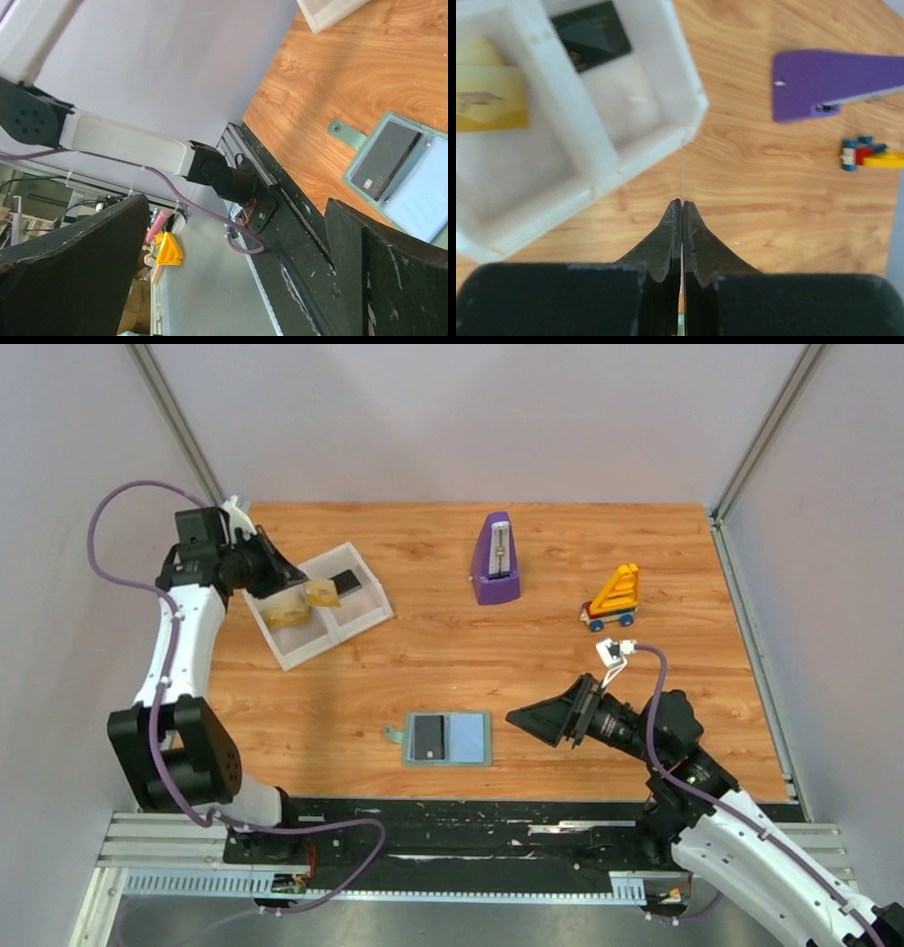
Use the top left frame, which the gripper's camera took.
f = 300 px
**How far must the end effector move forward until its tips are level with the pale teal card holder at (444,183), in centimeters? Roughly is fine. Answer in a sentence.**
The remaining forward travel before the fingers are even with the pale teal card holder at (444,183) is 8 centimeters.

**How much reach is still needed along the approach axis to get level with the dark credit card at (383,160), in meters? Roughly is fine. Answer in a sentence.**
For the fingertips to be even with the dark credit card at (383,160), the arm must advance 0.14 meters.

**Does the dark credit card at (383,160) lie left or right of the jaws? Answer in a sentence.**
The dark credit card at (383,160) lies to the gripper's right.

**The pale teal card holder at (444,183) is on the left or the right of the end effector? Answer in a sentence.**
Relative to the gripper, the pale teal card holder at (444,183) is on the right.

